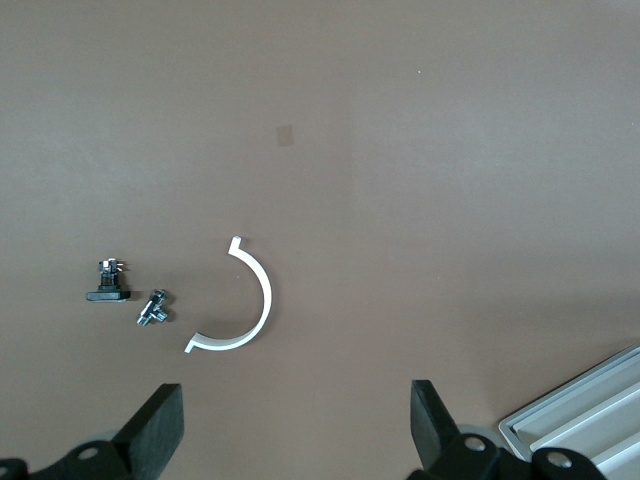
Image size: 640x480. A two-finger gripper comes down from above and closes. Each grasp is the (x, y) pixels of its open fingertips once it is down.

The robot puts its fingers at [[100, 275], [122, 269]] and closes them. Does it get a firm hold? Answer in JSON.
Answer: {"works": true}

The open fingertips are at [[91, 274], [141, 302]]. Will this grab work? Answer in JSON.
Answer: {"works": true}

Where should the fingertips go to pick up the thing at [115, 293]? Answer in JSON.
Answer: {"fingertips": [[101, 254], [126, 307]]}

